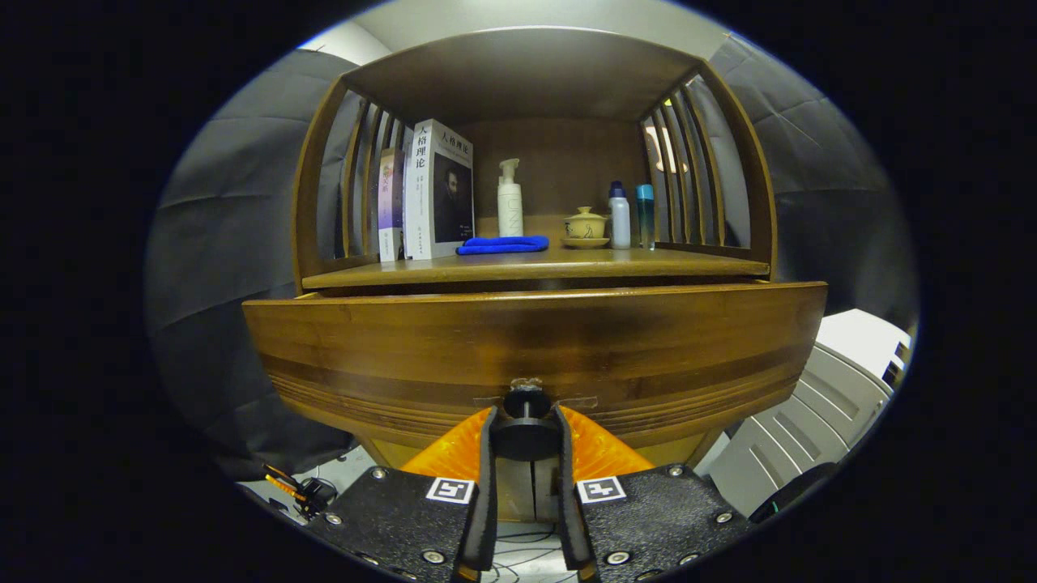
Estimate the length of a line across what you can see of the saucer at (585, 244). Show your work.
Physical size ≈ 7.5 cm
Edges: (563, 243), (607, 243)
Size in pixels = 607 − 563 = 44 px
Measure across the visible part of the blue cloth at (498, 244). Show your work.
Physical size ≈ 14.1 cm
Edges: (461, 246), (548, 242)
Size in pixels = √((548 − 461)² + (246 − 242)²) = 87 px
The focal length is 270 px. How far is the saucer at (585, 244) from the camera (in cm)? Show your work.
Depth = focal length × physical size ÷ size in pixels = 270 × 7.5 ÷ 44 = 46.0 cm
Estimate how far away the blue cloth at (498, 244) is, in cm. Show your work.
Depth = focal length × physical size ÷ size in pixels = 270 × 14.1 ÷ 87 = 43.8 cm
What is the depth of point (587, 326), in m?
0.14
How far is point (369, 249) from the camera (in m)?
0.37
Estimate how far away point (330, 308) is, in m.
0.14
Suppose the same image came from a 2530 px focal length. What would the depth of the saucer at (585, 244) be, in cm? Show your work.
Depth = focal length × physical size ÷ size in pixels = 2530 × 7.5 ÷ 44 = 431.2 cm
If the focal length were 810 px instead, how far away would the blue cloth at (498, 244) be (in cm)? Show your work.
Depth = focal length × physical size ÷ size in pixels = 810 × 14.1 ÷ 87 = 131.3 cm
